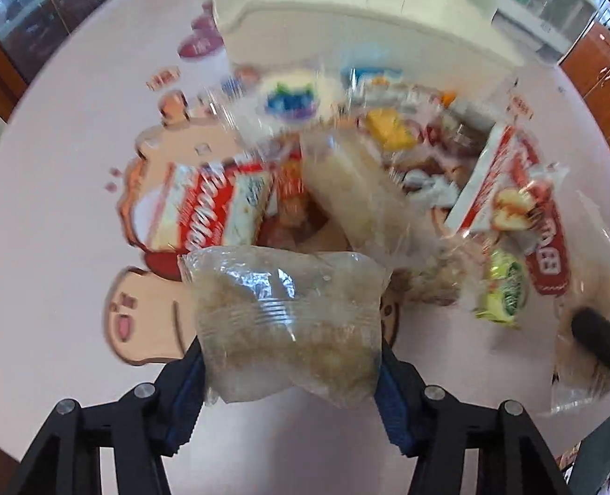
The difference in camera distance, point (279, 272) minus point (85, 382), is -4.1 cm.
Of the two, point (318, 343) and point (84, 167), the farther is point (84, 167).
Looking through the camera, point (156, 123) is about 19.9 cm away.
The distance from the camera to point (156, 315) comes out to 15.5 cm.
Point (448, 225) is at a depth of 16.5 cm.
